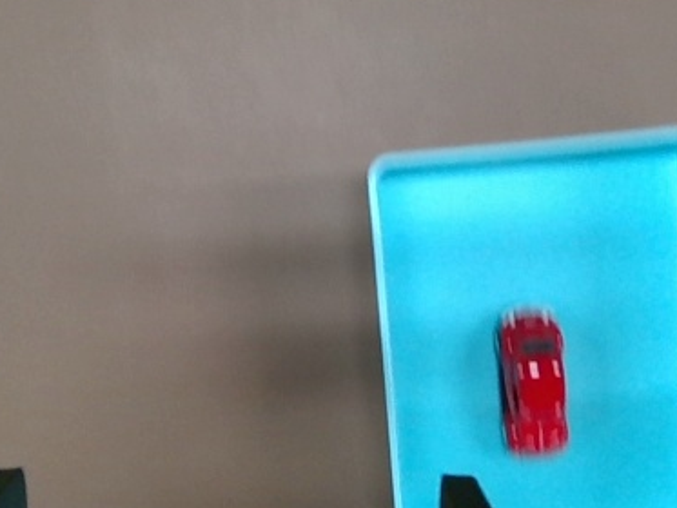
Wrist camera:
- the point at (x=160, y=459) camera depth: 551 mm
- straight-line distance the point at (x=126, y=285) to the point at (x=276, y=318): 118 mm
- the point at (x=276, y=318) camera depth: 536 mm
- the point at (x=501, y=71) depth (from camera): 511 mm
- the point at (x=160, y=459) → the point at (x=634, y=443) length: 368 mm
- viewer distance to the point at (x=639, y=209): 529 mm
- depth reading for the point at (x=126, y=285): 530 mm
